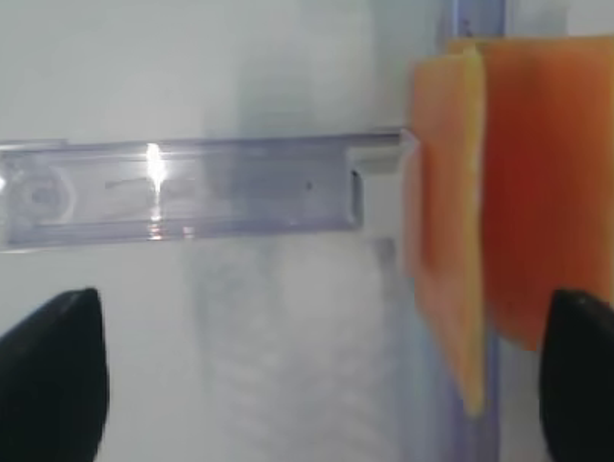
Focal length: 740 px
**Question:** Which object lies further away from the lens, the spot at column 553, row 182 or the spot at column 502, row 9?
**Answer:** The spot at column 502, row 9 is deeper.

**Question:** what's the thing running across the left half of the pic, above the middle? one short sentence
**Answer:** It's a clear plastic strip or channel.

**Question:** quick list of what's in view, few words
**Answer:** orange slabs, clear plastic piece, black gripper fingers, pale surface

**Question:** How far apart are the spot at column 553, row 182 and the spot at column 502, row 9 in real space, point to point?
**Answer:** Straight line: 9.1 centimeters.

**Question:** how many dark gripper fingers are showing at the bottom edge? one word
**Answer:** Two

